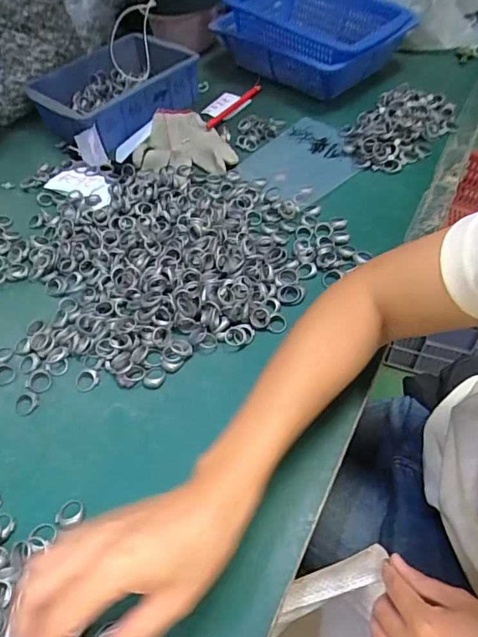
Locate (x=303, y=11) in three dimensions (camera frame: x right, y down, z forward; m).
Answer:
(0.123, -0.585, 0.883)

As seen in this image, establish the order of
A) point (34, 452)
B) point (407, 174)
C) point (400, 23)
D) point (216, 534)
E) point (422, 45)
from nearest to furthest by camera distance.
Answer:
point (216, 534) < point (34, 452) < point (407, 174) < point (400, 23) < point (422, 45)

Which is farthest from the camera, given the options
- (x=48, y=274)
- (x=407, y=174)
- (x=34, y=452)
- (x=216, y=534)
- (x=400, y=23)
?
(x=400, y=23)

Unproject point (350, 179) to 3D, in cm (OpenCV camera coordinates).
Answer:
(15.2, -18.9, 62.6)

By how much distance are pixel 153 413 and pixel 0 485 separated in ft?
0.48

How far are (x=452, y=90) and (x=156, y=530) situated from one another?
794 mm

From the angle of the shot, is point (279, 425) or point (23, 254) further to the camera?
point (23, 254)

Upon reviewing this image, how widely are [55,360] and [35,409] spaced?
0.181 ft

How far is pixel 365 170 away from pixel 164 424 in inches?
17.58

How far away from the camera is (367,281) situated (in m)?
0.36

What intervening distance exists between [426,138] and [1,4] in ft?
2.40

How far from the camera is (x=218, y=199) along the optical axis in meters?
0.62

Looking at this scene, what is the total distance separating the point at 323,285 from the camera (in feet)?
1.67

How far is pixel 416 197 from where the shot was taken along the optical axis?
598mm

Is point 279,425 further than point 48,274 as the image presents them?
No

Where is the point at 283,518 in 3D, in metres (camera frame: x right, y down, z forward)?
(0.036, 0.160, 0.359)

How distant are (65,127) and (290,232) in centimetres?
43.4

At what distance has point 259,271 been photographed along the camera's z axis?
520 mm

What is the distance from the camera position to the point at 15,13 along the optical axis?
2.658 feet

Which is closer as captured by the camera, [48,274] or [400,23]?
[48,274]

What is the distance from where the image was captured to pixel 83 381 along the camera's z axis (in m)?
0.46

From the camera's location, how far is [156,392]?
440mm

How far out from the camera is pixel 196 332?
47.7cm
